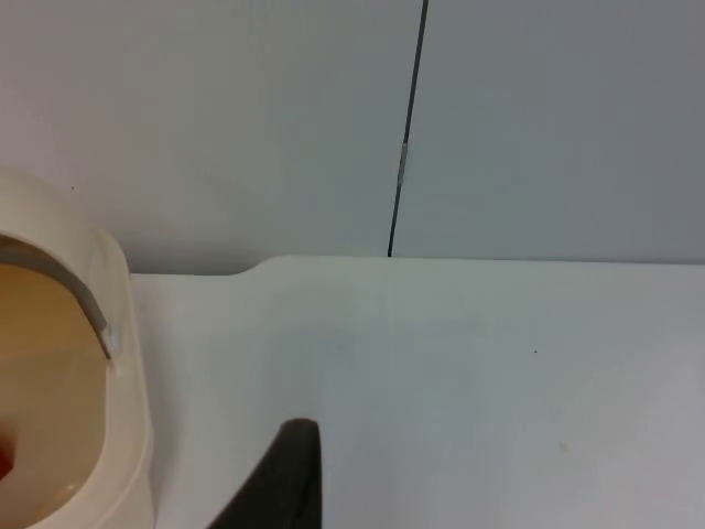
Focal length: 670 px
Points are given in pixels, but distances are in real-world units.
### distance point (138, 63) and point (167, 355)
24.3 centimetres

### I need the actual distance from point (690, 457) to point (87, 222), not the on-screen one.
49.5 centimetres

### How far into the scene is point (690, 457), counting from the camera?
55.0 centimetres

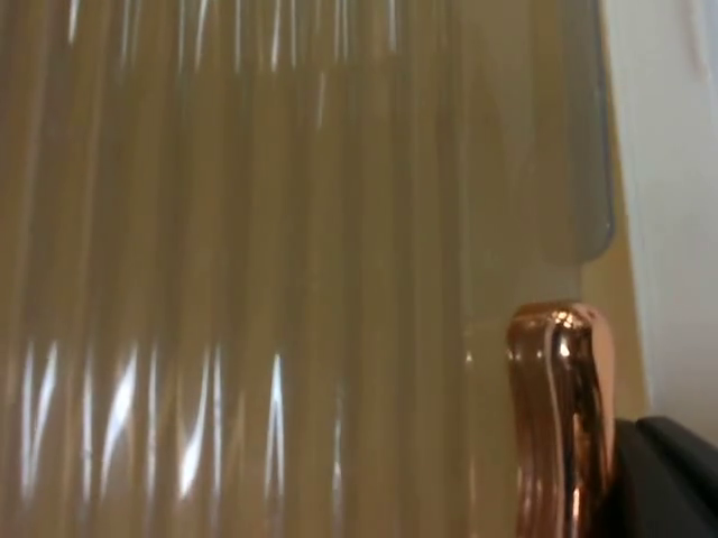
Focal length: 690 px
### distance point (589, 444) and point (647, 456)
0.8 centimetres

### I need the actual distance from point (661, 519) to point (623, 29), not the on-screen one.
26.3 centimetres

### How far into the scene is point (647, 456), counting from the camera?
10.1 centimetres

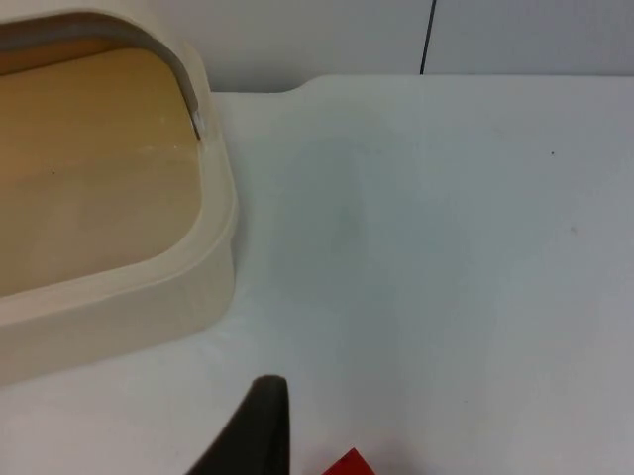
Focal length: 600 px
### distance point (226, 107) and point (200, 72)
17.6 centimetres

### I need the actual distance from point (264, 423) to point (307, 74), not the on-screen one.
64.6 centimetres

### How far into the scene is point (615, 169), counting from the camera?
61.2 centimetres

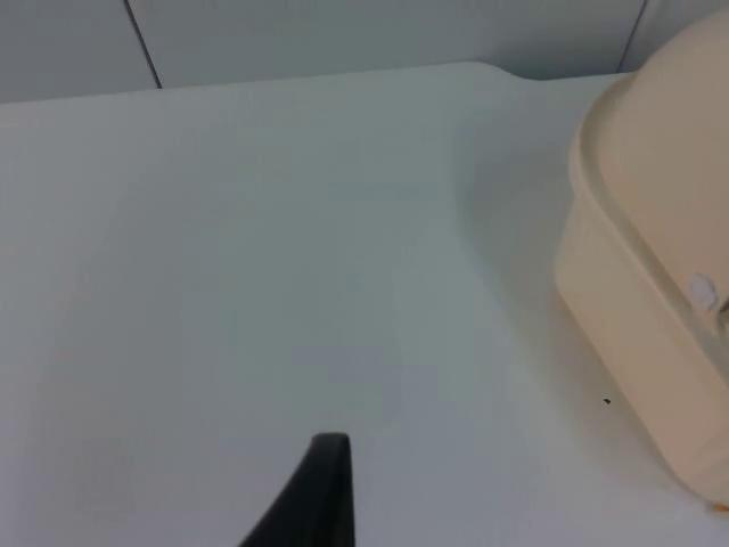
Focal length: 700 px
### distance point (357, 429) and point (264, 195)
20.0 centimetres

### I need the actual distance from point (109, 337) to point (393, 250), not the on-screen one.
20.8 centimetres

### How far into the scene is point (300, 162), counting from the camera?
55.6 centimetres

